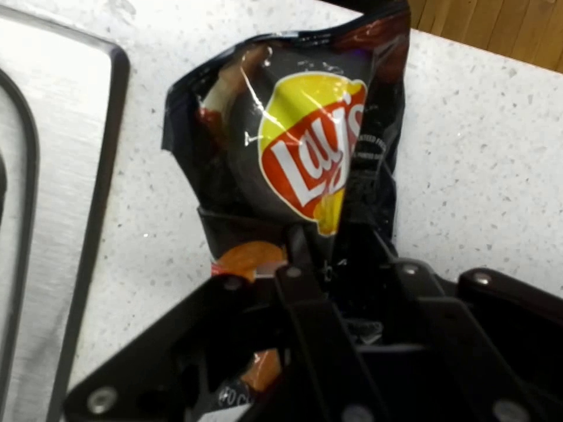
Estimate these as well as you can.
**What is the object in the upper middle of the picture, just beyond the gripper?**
A black Lay's chip bag

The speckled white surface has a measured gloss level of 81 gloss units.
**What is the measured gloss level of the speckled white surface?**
Its measured gloss level is 81 gloss units.

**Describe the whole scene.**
A black gripper reaches in from the bottom over a shiny black Lay's bag lying on a speckled white surface. A brushed metal object with a dark edge is on the left, and brown wooden boards show in the top right corner.

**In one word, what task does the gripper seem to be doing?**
Grasping

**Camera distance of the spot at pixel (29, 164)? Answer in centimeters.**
19.3 cm.

